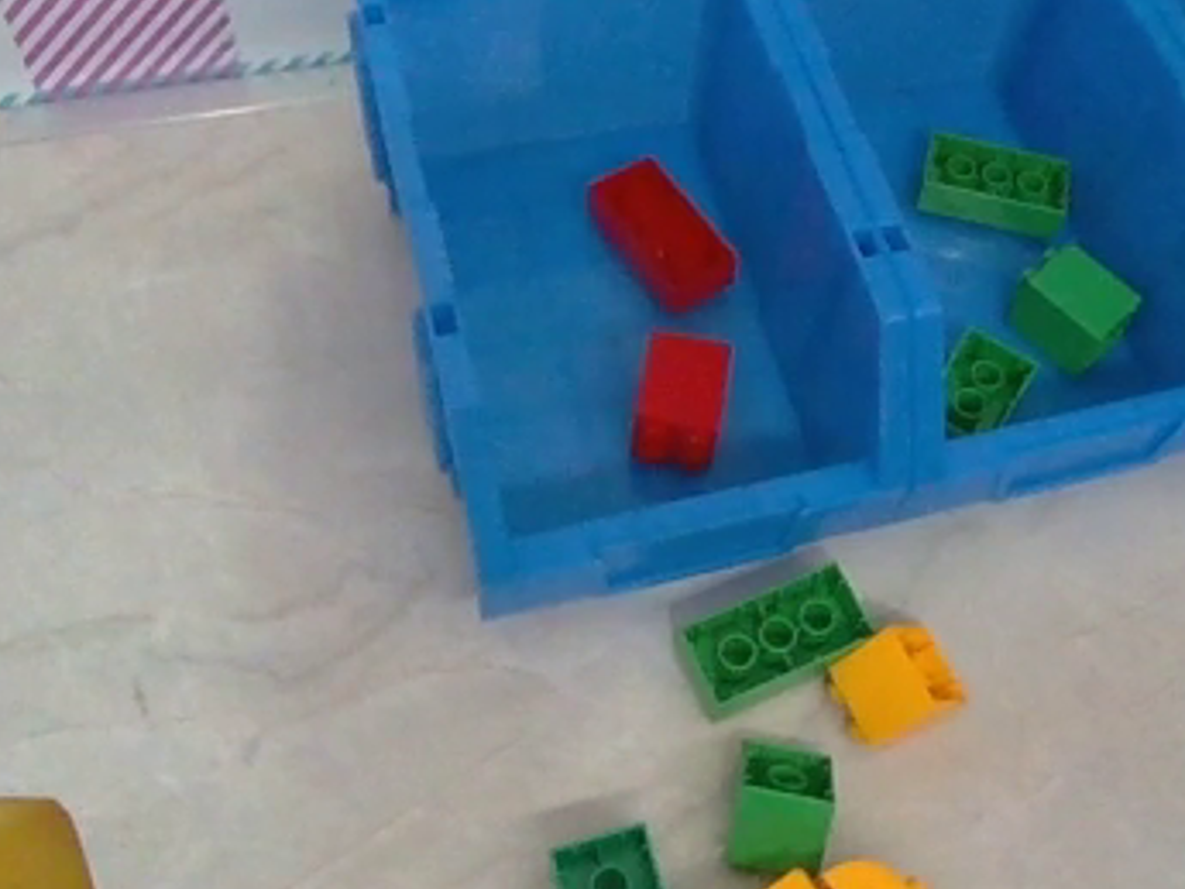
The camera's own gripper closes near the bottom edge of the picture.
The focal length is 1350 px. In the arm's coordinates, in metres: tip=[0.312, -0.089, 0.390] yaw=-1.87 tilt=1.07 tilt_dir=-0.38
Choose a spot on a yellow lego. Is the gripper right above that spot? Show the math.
Yellow lego: at (894, 681)
Where the gripper would land: below the image
Error right in the image ~ 0.096 m
Error up in the image ~ 0.152 m
Image right, in the arm's axes = (cos(yaw), sin(yaw)) = (cos(-1.87), sin(-1.87)) = (-0.295, -0.956)
Image up, in the arm's axes = (-sin(yaw), cos(yaw)) = (0.956, -0.295)
Move = error right * image right + error up * image up = 0.096 * (-0.295, -0.956) + 0.152 * (0.956, -0.295) = (0.117, -0.137) m
New position = tip + move = (0.312, -0.089) + (0.117, -0.137) = (0.429, -0.226) m
Distance to move = sqrt(0.117**2 + (-0.137)**2) = 0.180 m
Lined up (within 0.02 m)? 0.180 >= 0.02, so no
